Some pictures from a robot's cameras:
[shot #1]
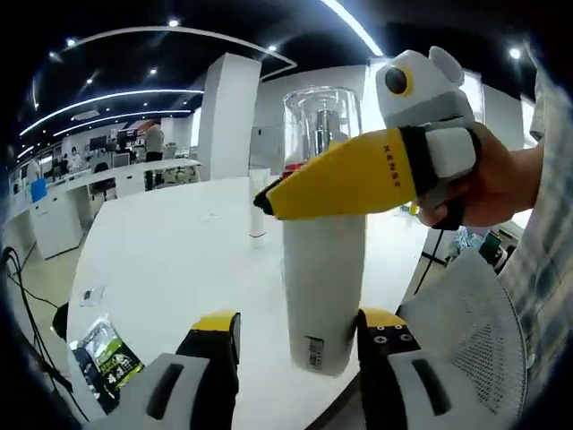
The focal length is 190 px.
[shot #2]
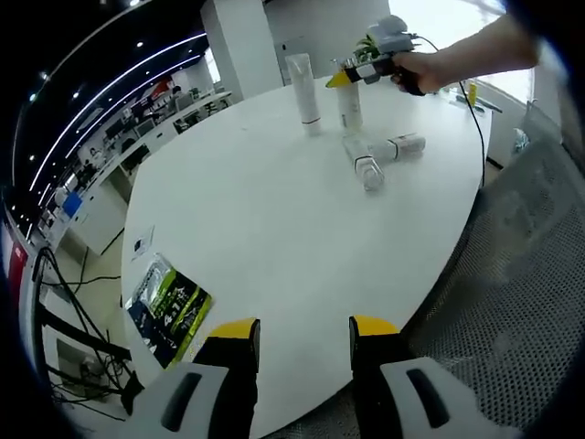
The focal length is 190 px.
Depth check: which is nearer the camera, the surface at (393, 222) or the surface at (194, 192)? the surface at (393, 222)
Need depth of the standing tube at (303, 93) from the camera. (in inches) approximately 11.7 inches
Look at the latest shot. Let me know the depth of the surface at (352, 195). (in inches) approximately 9.6 inches
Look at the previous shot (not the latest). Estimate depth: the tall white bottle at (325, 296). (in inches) approximately 3.2 inches
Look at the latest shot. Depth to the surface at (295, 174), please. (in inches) approximately 11.6 inches
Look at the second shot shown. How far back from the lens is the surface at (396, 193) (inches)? approximately 9.1 inches
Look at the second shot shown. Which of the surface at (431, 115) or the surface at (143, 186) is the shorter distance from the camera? the surface at (431, 115)
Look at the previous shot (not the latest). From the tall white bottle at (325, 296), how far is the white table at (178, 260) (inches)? approximately 15.2 inches
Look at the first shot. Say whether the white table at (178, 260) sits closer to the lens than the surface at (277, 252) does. yes
